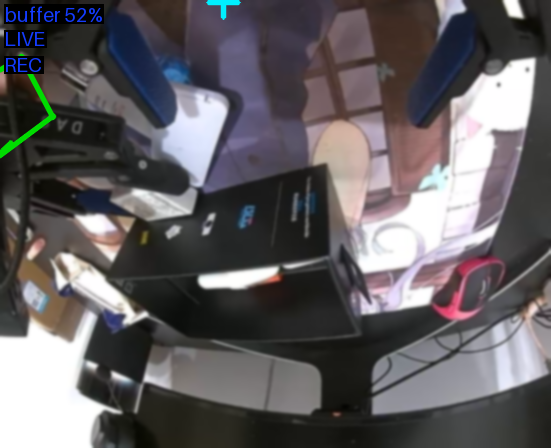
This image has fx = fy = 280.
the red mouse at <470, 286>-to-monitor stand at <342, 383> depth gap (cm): 18.4
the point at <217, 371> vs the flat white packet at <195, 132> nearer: flat white packet at <195, 132>
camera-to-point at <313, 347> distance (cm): 45.2
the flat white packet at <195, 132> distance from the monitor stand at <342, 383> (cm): 44.7
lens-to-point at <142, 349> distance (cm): 48.2
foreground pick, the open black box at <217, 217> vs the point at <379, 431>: open black box at <217, 217>
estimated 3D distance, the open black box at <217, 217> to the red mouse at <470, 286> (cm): 24.8
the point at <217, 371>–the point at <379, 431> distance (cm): 41.4
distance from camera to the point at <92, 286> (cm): 34.3
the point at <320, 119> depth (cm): 14.9
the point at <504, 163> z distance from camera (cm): 14.7
